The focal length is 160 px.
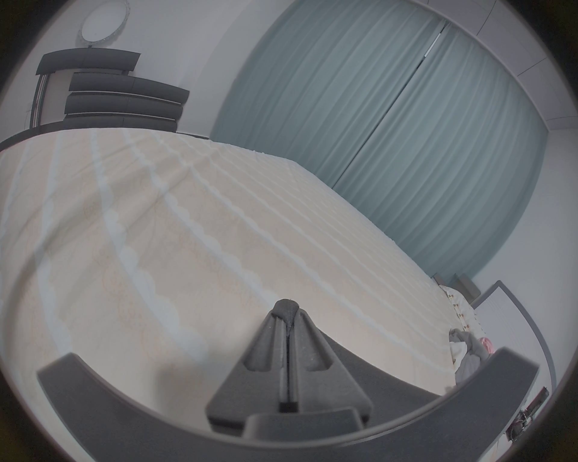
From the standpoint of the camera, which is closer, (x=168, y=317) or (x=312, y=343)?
(x=312, y=343)

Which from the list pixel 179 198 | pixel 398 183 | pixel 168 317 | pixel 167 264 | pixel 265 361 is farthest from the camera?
pixel 398 183

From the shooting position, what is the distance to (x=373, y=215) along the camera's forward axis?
1.231 meters

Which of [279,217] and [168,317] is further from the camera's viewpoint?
[279,217]

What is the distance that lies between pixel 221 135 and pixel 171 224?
2.012 meters

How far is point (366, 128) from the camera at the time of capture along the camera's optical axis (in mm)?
1051

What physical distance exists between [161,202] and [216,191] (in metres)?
0.095

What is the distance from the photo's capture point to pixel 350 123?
3.564ft

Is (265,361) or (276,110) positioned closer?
(265,361)

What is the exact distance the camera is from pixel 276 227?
0.255m

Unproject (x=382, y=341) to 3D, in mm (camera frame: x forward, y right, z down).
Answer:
(173, 135, 158)

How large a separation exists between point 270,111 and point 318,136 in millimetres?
580

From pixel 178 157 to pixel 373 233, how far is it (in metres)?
0.791

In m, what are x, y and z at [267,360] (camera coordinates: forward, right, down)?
(0.053, -0.009, 0.053)

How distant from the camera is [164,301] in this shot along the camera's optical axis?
91mm

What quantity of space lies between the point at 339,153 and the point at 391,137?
0.453 meters

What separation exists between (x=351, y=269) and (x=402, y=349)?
0.170 m

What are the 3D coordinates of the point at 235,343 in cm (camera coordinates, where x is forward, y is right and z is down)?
(9.8, -3.9, 8.4)

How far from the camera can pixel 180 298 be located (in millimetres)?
100

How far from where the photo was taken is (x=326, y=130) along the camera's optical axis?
1.179 metres

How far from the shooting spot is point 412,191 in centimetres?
104.8

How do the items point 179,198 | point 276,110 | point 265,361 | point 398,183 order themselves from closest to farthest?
point 265,361
point 179,198
point 398,183
point 276,110

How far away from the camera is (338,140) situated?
116.8cm
